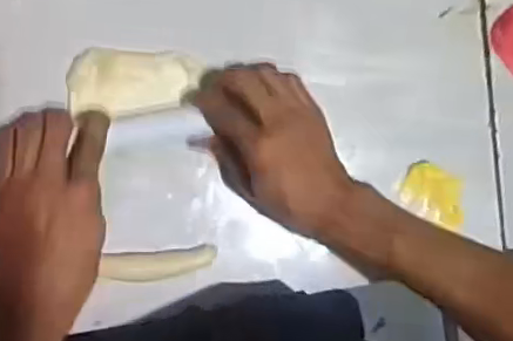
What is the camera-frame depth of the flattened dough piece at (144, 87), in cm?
49.7
